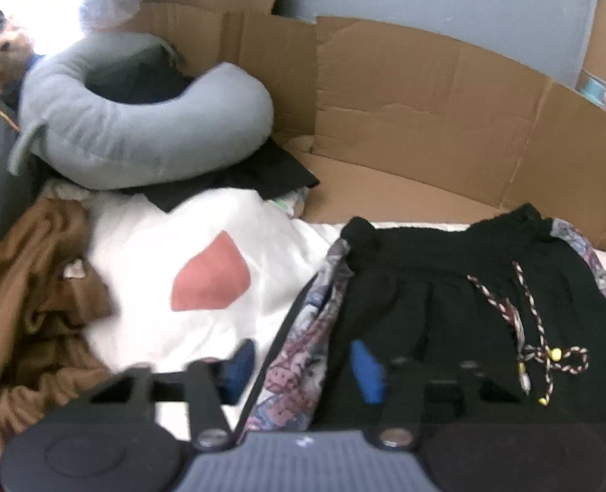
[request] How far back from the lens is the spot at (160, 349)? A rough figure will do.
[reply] 8 inches.
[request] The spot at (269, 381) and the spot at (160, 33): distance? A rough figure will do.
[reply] 18 inches.
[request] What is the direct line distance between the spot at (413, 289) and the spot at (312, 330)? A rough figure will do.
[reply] 4 inches.
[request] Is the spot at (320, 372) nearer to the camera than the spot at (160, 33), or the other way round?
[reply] The spot at (320, 372).
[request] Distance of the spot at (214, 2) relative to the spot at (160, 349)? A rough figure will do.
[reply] 16 inches.
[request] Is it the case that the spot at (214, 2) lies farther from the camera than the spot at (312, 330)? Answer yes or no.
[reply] Yes.
